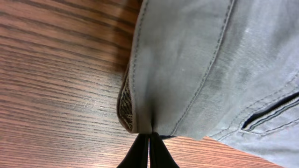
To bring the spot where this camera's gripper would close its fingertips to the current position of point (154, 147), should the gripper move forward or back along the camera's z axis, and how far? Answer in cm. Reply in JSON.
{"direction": "back", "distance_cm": 2.4}

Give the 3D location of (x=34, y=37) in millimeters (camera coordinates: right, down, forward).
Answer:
(-68, -28, 88)

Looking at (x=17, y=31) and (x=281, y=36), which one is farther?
(x=281, y=36)

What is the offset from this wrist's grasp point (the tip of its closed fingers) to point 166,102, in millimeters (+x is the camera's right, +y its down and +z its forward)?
(13, -20, 20)

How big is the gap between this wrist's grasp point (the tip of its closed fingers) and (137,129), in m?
0.01

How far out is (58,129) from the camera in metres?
0.12

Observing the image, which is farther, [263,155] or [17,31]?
[263,155]

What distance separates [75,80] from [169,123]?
0.08 m

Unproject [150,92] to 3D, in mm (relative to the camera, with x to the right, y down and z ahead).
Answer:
(0, 6, 107)

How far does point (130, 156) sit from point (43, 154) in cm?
11.3

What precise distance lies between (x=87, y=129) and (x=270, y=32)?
0.506ft

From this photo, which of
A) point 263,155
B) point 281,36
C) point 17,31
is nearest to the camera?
point 17,31

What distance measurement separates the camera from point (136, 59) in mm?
94

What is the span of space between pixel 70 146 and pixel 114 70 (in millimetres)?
81

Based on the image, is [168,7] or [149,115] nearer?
[168,7]

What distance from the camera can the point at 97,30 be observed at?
0.09 m

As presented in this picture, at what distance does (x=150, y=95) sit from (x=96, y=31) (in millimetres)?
54

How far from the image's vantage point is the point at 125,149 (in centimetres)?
13.8

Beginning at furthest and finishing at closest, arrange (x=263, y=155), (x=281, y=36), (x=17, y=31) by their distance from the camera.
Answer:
(x=263, y=155) > (x=281, y=36) > (x=17, y=31)

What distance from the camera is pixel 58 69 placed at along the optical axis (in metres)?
0.10

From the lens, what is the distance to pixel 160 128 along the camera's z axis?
12.4cm

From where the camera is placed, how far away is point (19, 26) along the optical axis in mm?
85

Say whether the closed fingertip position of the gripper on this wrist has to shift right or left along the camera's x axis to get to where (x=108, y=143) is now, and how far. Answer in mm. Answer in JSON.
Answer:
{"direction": "left", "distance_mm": 36}

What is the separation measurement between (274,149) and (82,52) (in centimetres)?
20.9

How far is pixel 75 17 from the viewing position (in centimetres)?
8.6

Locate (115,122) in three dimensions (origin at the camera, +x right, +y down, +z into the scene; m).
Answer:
(-0.028, 0.031, 0.123)

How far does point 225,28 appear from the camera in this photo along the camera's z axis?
0.327 ft
